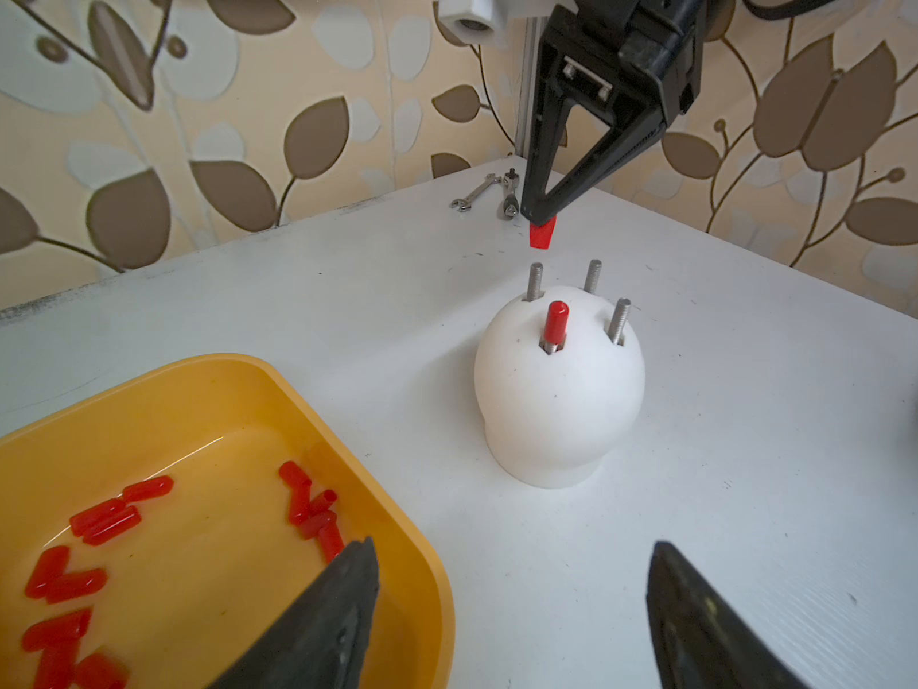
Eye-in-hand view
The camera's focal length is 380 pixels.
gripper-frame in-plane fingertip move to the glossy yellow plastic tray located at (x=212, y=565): left by 173 mm, then down by 119 mm
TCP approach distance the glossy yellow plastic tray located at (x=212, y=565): 81 mm
